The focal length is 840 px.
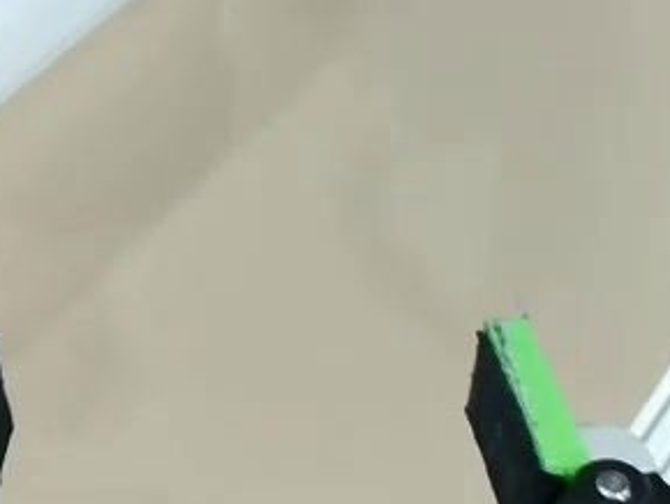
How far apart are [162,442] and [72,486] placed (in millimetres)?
49

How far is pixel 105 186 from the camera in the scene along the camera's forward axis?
42.5 centimetres

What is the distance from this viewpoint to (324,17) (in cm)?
48.3

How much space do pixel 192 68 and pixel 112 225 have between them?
0.103m

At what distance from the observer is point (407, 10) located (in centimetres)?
49.6

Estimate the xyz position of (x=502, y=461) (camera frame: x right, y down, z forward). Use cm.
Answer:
(2.7, 3.3, 13.0)

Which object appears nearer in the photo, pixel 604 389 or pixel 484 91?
pixel 604 389

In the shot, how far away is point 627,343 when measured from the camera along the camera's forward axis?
46.0cm

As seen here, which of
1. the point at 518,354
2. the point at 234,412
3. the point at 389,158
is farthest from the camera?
the point at 389,158

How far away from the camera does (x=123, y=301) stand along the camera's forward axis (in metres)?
0.409

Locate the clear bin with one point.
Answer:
(33,31)

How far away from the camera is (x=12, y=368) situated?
38.8 cm

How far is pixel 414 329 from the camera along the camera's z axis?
0.437 m

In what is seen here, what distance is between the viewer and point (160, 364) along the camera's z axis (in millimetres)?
404

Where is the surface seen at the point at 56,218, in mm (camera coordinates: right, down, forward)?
(-143, -16, 415)

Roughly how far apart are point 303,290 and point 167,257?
72 millimetres

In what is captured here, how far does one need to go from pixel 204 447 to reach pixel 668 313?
0.277 meters

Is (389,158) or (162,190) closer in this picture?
(162,190)
